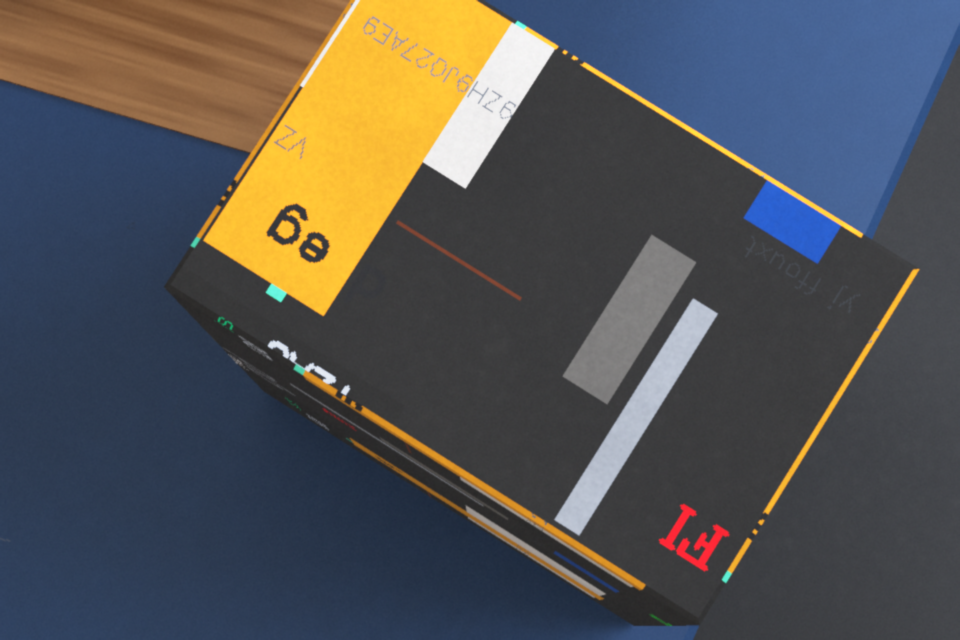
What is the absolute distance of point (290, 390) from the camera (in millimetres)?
447

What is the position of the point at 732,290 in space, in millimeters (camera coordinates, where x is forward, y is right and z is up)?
(369, 37, 4)

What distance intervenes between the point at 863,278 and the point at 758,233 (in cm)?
1.7

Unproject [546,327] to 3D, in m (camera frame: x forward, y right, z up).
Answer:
(0.368, 0.010, -0.001)

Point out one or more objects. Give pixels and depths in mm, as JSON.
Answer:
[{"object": "box", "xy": [538, 299], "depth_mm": 369}]

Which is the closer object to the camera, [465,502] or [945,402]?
[465,502]

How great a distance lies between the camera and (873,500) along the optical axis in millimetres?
1347

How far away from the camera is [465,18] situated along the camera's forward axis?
0.374 metres

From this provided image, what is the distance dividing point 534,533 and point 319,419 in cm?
10.2

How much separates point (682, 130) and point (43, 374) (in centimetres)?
20.9

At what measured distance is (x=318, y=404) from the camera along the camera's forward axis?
43.2 centimetres

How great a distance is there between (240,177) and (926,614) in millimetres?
1022

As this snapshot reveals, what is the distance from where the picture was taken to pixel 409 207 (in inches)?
14.59

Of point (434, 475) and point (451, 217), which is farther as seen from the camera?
point (434, 475)

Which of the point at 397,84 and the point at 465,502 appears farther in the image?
the point at 465,502

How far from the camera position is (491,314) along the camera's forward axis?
369 millimetres

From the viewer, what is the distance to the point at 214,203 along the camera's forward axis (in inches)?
21.29

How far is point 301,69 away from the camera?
543mm
